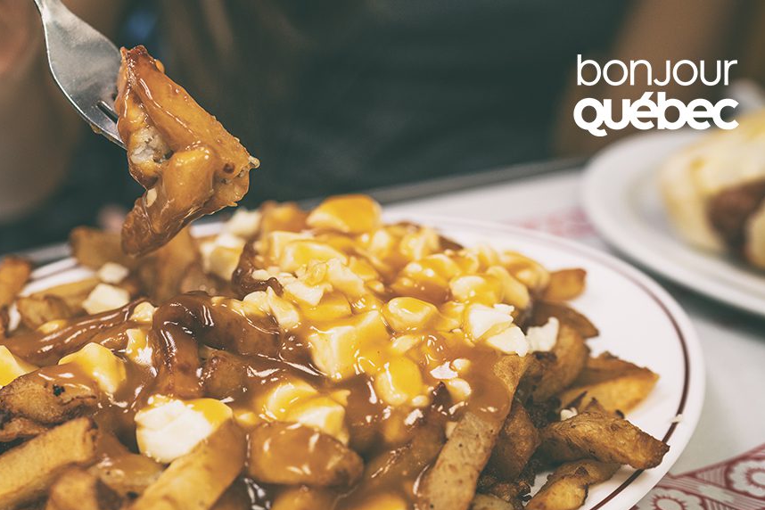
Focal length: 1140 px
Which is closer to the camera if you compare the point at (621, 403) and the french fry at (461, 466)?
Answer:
The french fry at (461, 466) is in front.
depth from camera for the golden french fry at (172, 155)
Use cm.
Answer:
It's about 36 cm away.
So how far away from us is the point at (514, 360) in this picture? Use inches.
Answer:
14 in from the camera.
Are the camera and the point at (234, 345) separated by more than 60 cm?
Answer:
no
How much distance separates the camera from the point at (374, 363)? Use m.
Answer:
About 0.35 m.
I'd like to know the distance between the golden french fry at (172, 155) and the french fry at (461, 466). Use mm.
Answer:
I get 131 mm.
